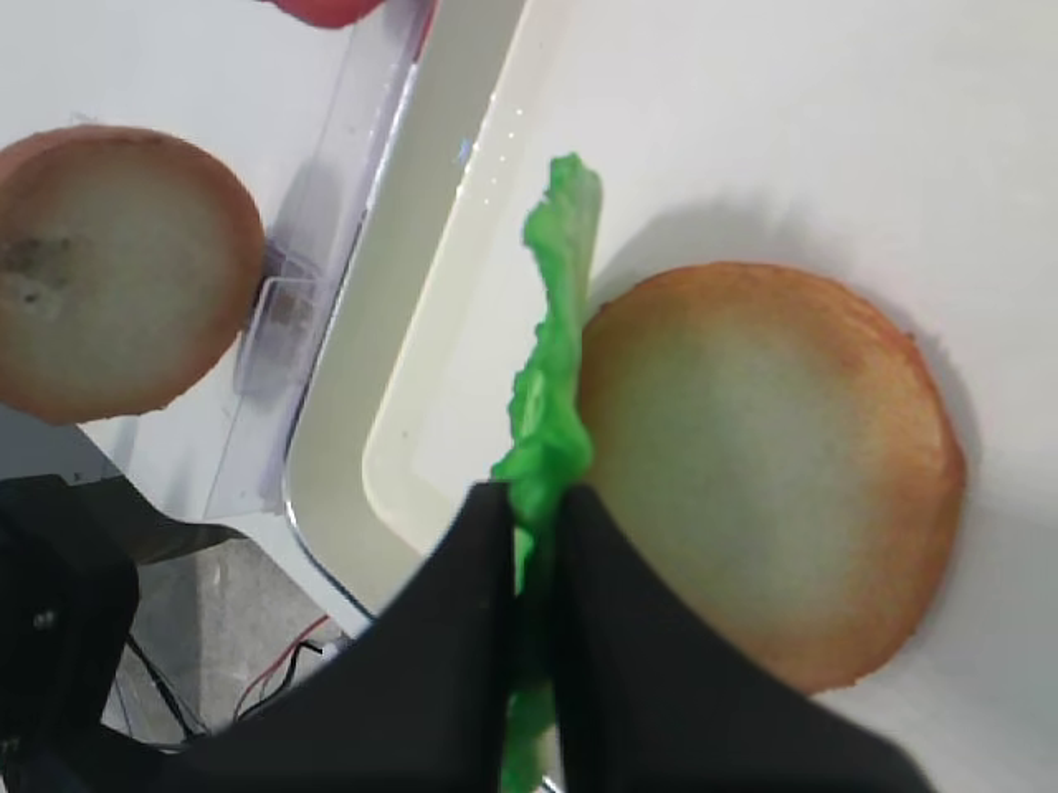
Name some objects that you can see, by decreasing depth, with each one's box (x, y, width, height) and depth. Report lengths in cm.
1. clear plastic container: [205, 0, 225, 519]; 27.3 cm
2. toy burger bun: [0, 126, 264, 297]; 23.9 cm
3. cream plastic tray: [288, 0, 770, 793]; 17.2 cm
4. toy burger bun: [580, 263, 385, 429]; 17.0 cm

